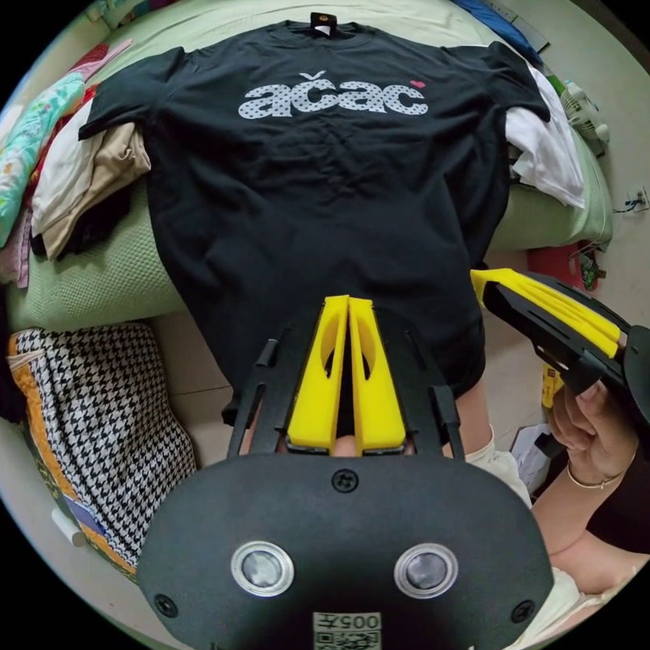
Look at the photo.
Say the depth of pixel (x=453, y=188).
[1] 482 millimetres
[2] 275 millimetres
[2]
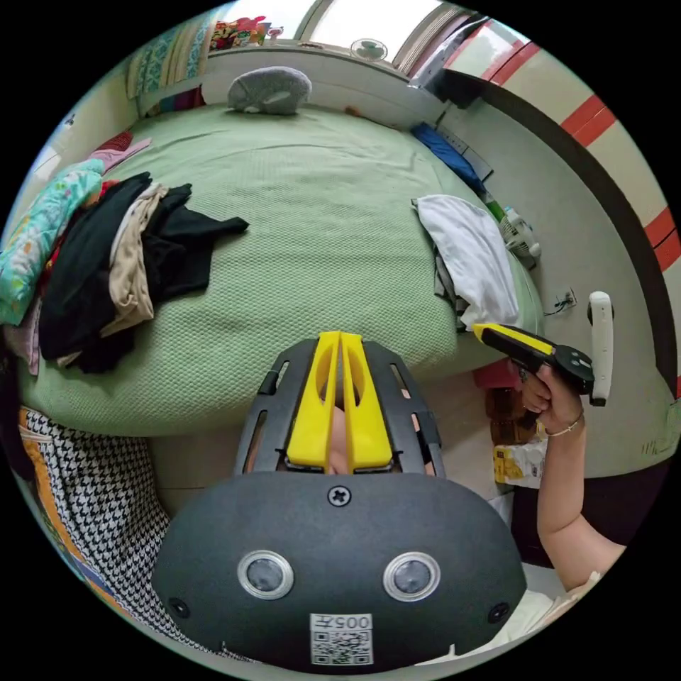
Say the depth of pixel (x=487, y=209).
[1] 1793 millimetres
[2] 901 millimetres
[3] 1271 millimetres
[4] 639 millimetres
[2]
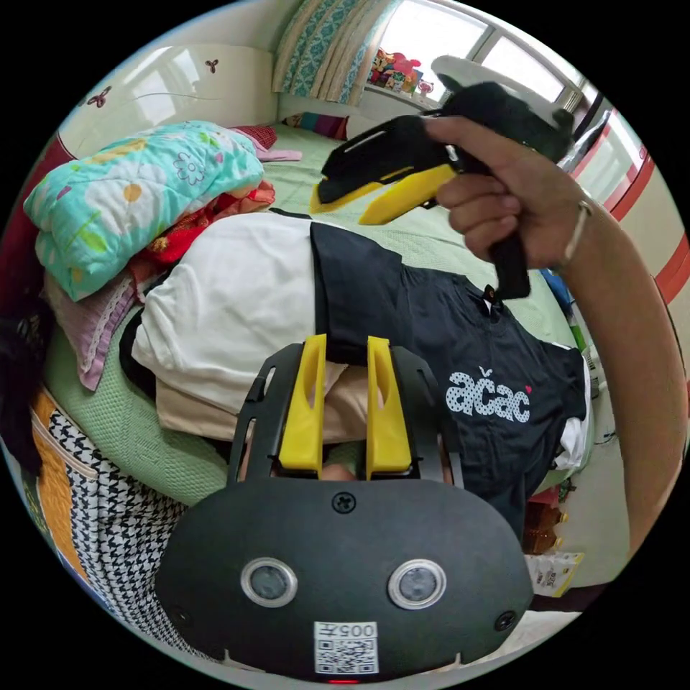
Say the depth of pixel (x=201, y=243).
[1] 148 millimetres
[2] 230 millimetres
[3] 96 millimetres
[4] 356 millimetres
[2]
